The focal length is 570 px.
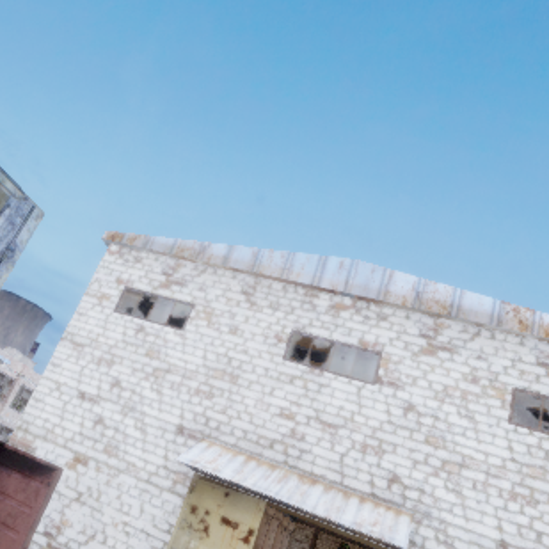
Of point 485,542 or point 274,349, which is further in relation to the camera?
point 274,349

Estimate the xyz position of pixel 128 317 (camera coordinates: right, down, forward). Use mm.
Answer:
(-5273, 1489, 19892)

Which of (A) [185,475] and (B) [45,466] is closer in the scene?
(B) [45,466]

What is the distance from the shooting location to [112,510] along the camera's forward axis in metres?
16.9

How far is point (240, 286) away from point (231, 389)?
360 cm

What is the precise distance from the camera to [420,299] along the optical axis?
18271mm

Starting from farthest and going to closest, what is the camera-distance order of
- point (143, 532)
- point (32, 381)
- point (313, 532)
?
point (313, 532) > point (32, 381) > point (143, 532)

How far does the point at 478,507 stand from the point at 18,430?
14.0 m

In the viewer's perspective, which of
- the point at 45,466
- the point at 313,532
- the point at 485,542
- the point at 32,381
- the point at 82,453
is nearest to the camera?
the point at 45,466

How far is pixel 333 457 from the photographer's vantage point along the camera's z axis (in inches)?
660

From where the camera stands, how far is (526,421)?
80.6 ft

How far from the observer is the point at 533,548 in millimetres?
15195

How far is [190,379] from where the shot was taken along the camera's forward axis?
18.5 m

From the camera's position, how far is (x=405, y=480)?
53.3 feet

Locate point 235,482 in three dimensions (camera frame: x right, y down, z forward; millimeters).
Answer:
(-1126, 5368, 15227)

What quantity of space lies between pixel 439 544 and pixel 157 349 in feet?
32.3

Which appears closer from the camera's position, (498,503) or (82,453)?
(498,503)

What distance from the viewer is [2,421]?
45890 millimetres

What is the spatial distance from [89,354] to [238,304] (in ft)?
18.1

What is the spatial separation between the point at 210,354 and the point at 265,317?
219 centimetres

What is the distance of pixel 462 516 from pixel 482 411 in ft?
9.17

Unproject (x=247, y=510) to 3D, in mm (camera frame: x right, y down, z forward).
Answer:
(-808, 6108, 15330)

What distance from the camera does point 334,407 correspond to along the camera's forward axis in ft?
57.1
